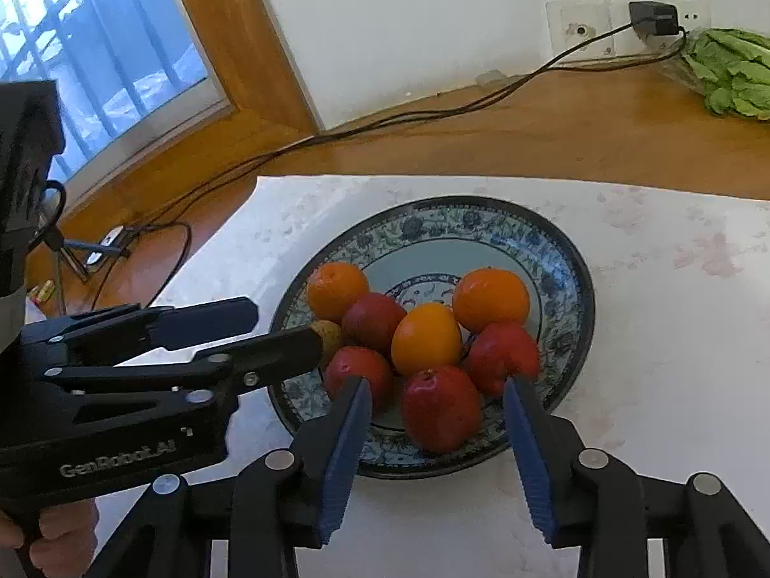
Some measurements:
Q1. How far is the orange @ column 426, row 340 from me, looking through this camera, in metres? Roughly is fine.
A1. It's 0.17 m away.

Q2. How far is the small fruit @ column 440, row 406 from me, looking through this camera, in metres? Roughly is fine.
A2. It's 0.14 m away.

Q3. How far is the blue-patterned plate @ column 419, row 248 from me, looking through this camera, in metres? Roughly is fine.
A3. It's 0.25 m away.

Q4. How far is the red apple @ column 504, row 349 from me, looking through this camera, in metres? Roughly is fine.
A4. It's 0.15 m away.

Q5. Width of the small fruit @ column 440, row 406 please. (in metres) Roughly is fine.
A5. About 0.03 m, judging by the image.

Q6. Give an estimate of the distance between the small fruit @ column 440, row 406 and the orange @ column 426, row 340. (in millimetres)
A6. ~32 mm

